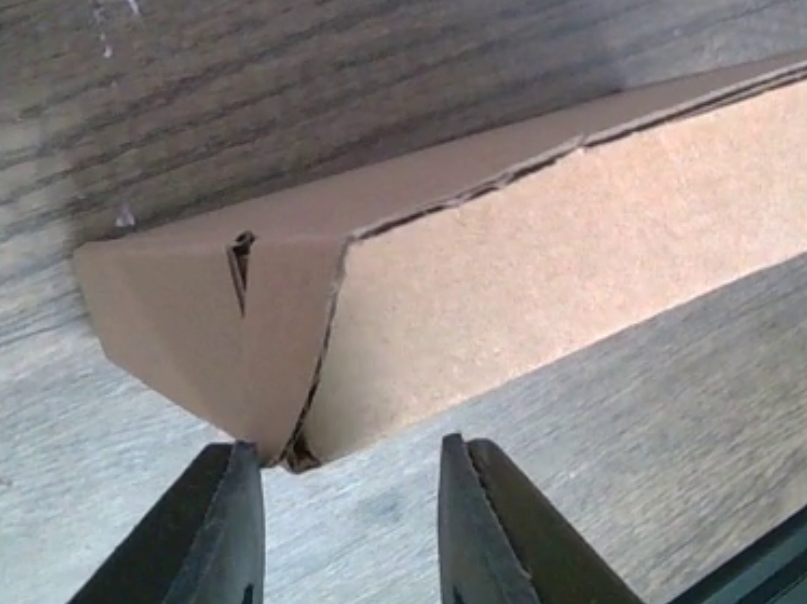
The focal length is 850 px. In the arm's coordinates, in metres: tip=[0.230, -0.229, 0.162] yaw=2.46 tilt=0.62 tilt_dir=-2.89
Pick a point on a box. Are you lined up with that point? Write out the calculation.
Box: at (335, 309)
Spot straight below the gripper: (323, 469)
Offset right in the image ≈ 0.001 m
Offset up in the image ≈ 0.020 m
Image right, in the arm's axes = (cos(yaw), sin(yaw)) = (cos(2.46), sin(2.46)) = (-0.777, 0.630)
Image up, in the arm's axes = (-sin(yaw), cos(yaw)) = (-0.630, -0.777)
Move = offset right × image right + offset up × image up = 0.001 × (-0.777, 0.630) + 0.020 × (-0.630, -0.777) = (-0.013, -0.015) m
Goal = tip + move = (0.230, -0.229) + (-0.013, -0.015) = (0.217, -0.244) m
Distance to move = √((-0.013)² + (-0.015)²) = 0.01985 m
Lined up (within 0.02 m)? 0.01985 < 0.02, so yes
